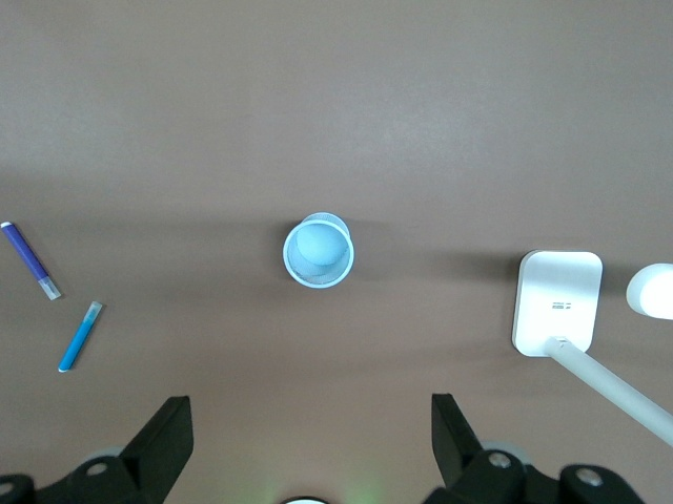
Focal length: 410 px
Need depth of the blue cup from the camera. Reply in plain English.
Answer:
Its depth is about 598 mm.
